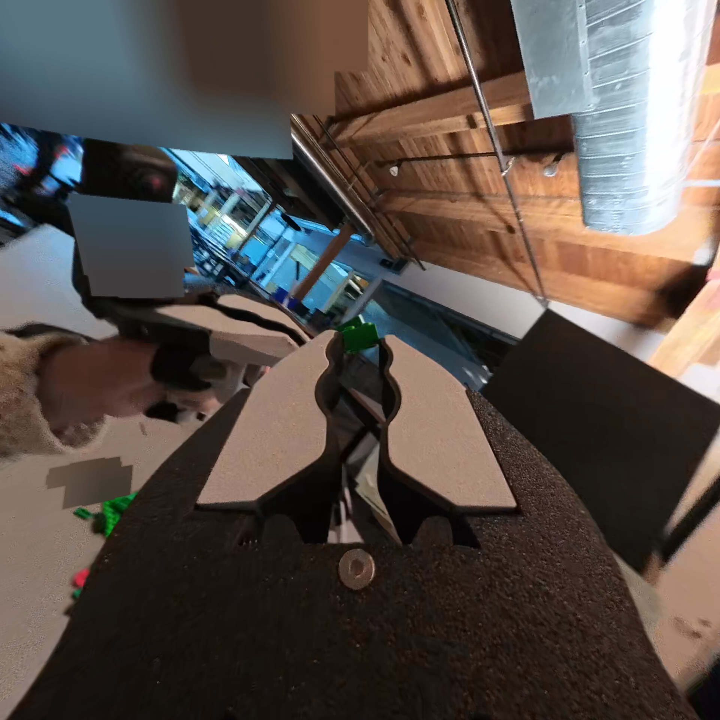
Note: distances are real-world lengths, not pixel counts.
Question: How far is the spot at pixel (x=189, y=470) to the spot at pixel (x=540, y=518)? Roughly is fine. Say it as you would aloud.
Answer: three inches

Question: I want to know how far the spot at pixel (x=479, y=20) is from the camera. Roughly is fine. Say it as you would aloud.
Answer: eighty-six inches

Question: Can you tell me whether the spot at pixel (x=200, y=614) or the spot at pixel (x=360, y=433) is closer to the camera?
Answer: the spot at pixel (x=200, y=614)

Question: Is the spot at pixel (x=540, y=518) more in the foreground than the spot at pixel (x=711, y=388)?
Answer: yes

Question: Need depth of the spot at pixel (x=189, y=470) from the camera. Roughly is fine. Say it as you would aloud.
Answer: three inches

